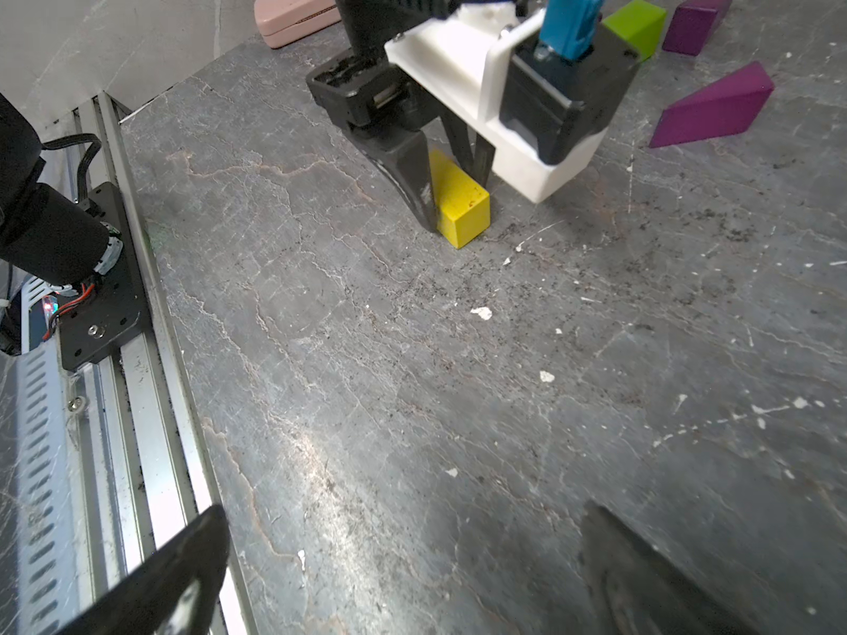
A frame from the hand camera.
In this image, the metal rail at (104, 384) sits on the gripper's left.
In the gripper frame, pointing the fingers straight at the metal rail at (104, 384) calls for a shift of 23.4 cm to the left and 7.4 cm down.
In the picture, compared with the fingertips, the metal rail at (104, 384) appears higher.
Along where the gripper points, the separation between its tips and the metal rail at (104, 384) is 15.4 cm.
